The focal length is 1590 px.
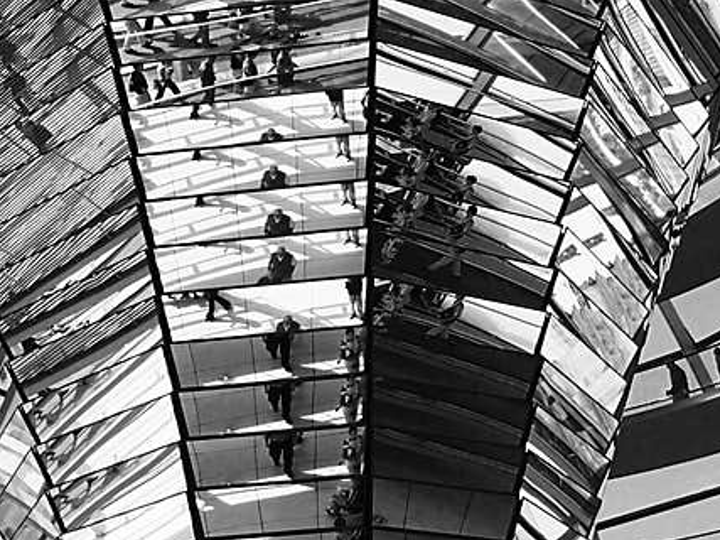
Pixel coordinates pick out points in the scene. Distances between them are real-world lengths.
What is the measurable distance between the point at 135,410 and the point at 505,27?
5.14 m

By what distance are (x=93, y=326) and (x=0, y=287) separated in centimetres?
120

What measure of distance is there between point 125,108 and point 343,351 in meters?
3.05

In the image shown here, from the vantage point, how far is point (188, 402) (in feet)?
49.5

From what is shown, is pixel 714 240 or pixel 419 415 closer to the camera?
pixel 419 415

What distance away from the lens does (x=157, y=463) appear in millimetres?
15531

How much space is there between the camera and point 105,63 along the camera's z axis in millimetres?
14719

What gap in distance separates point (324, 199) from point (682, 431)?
10.3m

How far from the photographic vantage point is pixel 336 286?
1504 cm

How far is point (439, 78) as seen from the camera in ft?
48.7

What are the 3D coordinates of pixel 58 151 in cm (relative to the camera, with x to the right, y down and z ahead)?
(-292, -115, 1531)

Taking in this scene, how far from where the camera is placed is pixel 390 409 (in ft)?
50.4

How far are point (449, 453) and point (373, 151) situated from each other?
3068mm

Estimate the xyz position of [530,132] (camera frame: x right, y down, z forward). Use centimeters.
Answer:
(160, -130, 1510)

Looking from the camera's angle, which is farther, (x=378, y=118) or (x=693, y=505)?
(x=693, y=505)

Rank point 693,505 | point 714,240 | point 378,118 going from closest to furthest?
point 378,118, point 714,240, point 693,505

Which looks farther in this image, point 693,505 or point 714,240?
point 693,505

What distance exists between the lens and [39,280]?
16.1m

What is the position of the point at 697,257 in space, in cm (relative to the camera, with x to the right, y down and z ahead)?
(455, -17, 2180)

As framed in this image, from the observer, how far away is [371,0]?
14385mm

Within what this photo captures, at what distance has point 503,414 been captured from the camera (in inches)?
622

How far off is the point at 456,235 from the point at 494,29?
2.00 m

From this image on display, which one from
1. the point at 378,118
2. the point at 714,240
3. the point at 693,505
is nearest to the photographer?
the point at 378,118
